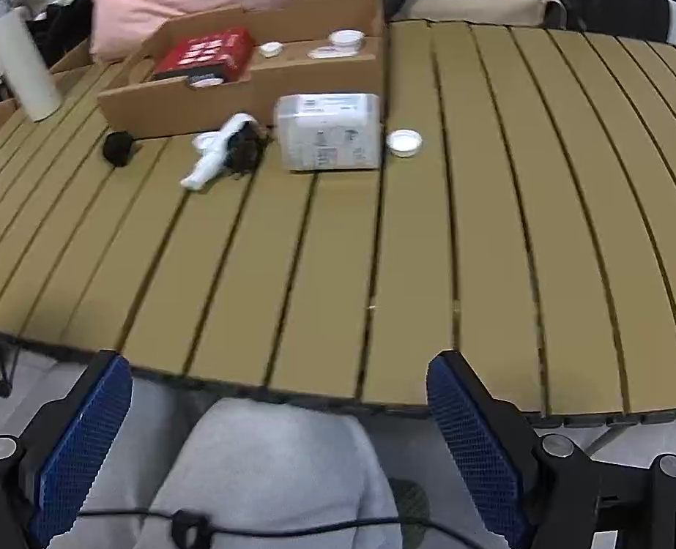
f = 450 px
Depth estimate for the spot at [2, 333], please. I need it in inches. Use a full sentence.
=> The spot at [2, 333] lies at roughly 12.6 inches from the camera.
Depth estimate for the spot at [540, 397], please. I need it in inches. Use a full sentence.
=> The spot at [540, 397] lies at roughly 9.7 inches from the camera.
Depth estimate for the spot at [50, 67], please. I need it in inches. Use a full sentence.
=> The spot at [50, 67] lies at roughly 27.3 inches from the camera.
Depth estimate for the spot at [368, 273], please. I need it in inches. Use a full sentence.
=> The spot at [368, 273] lies at roughly 12.5 inches from the camera.
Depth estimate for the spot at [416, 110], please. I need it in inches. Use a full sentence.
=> The spot at [416, 110] lies at roughly 16.7 inches from the camera.
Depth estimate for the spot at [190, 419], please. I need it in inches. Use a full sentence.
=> The spot at [190, 419] lies at roughly 13.0 inches from the camera.
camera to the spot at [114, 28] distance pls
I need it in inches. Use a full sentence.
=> The range from the camera to the spot at [114, 28] is 21.8 inches.
